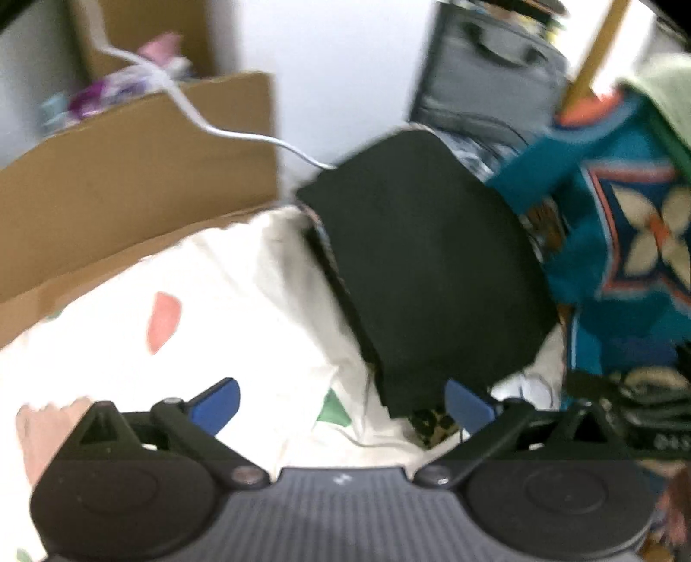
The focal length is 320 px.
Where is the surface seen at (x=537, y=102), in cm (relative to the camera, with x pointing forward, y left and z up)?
(51.9, -44.7, 46.4)

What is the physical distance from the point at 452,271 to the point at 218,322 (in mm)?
266

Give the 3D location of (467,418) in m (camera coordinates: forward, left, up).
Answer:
(0.114, -0.050, -0.046)

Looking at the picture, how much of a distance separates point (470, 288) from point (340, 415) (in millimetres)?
188

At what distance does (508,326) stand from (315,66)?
1.232ft

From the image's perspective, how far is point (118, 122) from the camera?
0.799ft

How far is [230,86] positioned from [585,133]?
15.05 inches

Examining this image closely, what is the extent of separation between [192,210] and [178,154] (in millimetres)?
102

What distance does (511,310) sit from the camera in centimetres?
32.7

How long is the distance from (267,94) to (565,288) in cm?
44.4

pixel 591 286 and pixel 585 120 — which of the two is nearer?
pixel 585 120

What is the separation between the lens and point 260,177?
405 mm

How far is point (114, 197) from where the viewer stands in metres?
0.327

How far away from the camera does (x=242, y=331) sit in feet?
1.138

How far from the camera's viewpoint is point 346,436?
1.014 ft

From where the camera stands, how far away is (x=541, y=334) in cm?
34.2

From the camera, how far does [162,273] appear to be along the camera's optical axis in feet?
1.199

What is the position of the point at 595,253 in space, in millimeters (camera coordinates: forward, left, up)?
(283, -298, 60)

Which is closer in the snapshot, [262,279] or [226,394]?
[226,394]

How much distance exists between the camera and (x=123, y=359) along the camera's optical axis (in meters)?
0.316

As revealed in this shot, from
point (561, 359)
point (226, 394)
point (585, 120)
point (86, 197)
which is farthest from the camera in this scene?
point (561, 359)

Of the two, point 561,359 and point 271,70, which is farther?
point 561,359

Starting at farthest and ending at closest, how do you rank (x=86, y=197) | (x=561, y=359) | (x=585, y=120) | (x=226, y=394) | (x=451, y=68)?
(x=451, y=68)
(x=561, y=359)
(x=86, y=197)
(x=585, y=120)
(x=226, y=394)
